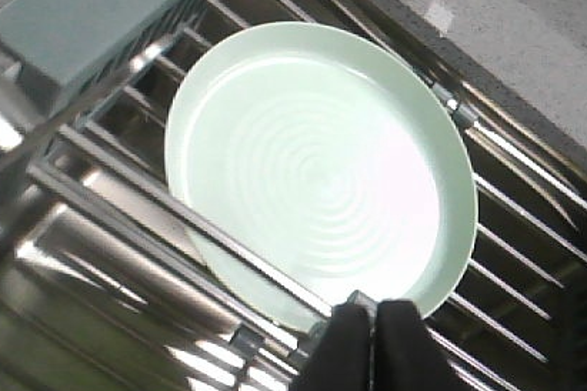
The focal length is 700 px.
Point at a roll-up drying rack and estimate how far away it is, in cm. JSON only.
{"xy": [562, 290], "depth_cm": 49.8}
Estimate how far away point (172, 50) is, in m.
0.433
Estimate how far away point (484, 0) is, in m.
0.539
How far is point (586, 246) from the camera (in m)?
0.503
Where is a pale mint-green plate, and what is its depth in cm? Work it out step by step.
Position in the image: (320, 176)
Edge pixels: (194, 65), (469, 253)
Apparent span = √((469 − 194)² + (253 − 65)²) = 333 px
Real span ≈ 18.4 cm
Distance from the camera = focal length × real span ÷ apparent span = 700 × 18.4 ÷ 333 = 38.7 cm
